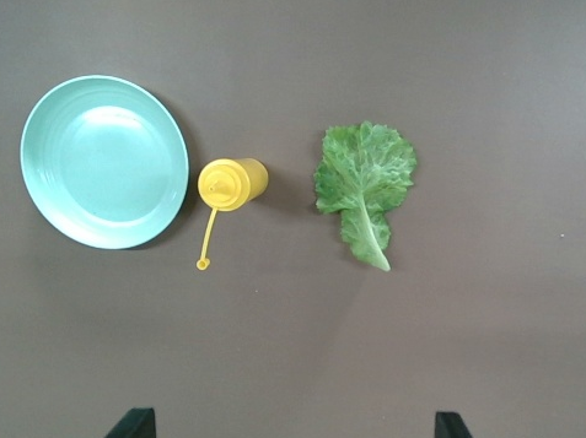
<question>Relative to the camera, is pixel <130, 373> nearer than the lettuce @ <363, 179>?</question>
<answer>No.</answer>
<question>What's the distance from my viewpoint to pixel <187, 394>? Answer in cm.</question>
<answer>63.4</answer>
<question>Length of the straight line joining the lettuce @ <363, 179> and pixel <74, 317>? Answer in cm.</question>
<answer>41.5</answer>
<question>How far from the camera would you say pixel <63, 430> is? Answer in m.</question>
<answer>0.662</answer>
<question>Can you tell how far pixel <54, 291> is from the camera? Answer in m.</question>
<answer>0.633</answer>
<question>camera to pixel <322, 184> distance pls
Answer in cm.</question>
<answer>56.9</answer>
